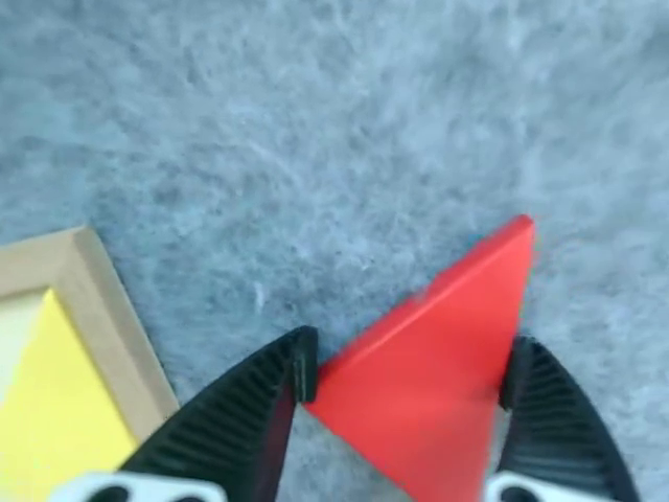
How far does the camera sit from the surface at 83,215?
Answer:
0.106 m
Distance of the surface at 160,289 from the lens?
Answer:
0.112 m
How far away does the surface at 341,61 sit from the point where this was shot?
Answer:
0.091 m
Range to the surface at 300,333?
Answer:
0.109 m
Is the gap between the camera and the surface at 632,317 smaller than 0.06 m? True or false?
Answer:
false
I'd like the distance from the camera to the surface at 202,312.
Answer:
0.114 m
